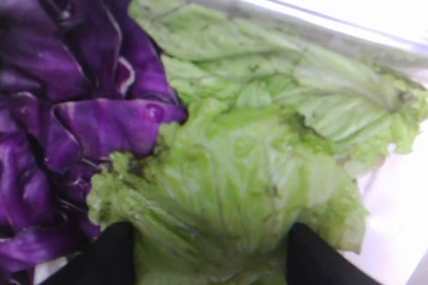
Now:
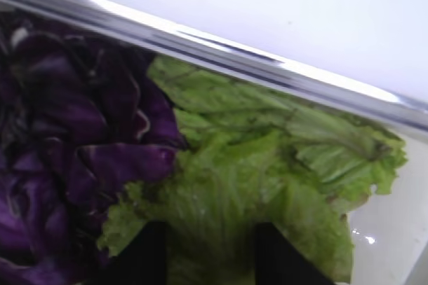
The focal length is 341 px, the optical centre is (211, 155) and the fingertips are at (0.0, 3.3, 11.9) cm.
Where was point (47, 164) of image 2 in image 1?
[21, 124]
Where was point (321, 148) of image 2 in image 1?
[334, 101]
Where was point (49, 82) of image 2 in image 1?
[13, 24]
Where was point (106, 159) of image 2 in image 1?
[87, 119]
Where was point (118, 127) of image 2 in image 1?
[99, 79]
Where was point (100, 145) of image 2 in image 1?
[80, 102]
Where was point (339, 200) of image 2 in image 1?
[352, 163]
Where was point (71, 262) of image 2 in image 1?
[55, 234]
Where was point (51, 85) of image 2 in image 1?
[16, 27]
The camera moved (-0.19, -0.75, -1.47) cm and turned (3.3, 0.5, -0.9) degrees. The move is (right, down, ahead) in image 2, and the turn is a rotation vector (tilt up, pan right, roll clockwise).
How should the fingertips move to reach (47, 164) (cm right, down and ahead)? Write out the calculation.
Same point in image 1: (21, 124)
Lens distortion: small
With the camera's turn undone = (21, 124) rotated by (-3.3, -0.5, 0.9) degrees = (18, 141)
Parallax in x = 18 - 47 = -29 px
Pixels from centre = 18 - 211 = -193 px
Depth = (focal length * move right - pixels from centre * move ahead) / parallax = (341 * (-0.19) - (-193) * (-1.47)) / (-29) = (-64.79 - 283.71) / (-29) = -348.5 / (-29) = 12.0 cm
Right of the camera = (x - centre x) * depth / focal length = (47 - 211) * 12.0 / 341 = -5.8 cm
Down from the camera = (y - centre y) * depth / focal length = (164 - 155) * 12.0 / 341 = 0.3 cm
From the fingertips = (right, down, depth) - fingertips = (-5.8, 0.3, 12.0) - (0.0, 3.3, 11.9) = (-5.8, -3.0, 0.1) cm
If I closed now, would that point be between the fingertips? no
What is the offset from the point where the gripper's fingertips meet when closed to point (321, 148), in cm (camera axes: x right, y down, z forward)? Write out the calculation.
Same point in image 1: (334, 101)
Lens distortion: small
With the camera's turn undone = (334, 101) rotated by (-3.3, -0.5, 0.9) degrees = (330, 123)
Parallax in y = 123 - 148 = -25 px
Pixels from centre = 123 - 155 = -32 px
Depth = (focal length * move down - pixels from centre * move ahead) / parallax = (341 * (-0.75) - (-32) * (-1.47)) / (-25) = (-255.75 - 47.04) / (-25) = -302.79 / (-25) = 12.1 cm
Right of the camera = (x - centre x) * depth / focal length = (321 - 211) * 12.1 / 341 = 3.9 cm
Down from the camera = (y - centre y) * depth / focal length = (148 - 155) * 12.1 / 341 = -0.2 cm
From the fingertips = (right, down, depth) - fingertips = (3.9, -0.2, 12.1) - (0.0, 3.3, 11.9) = (3.9, -3.5, 0.2) cm
If I closed now, would that point be between the fingertips? no
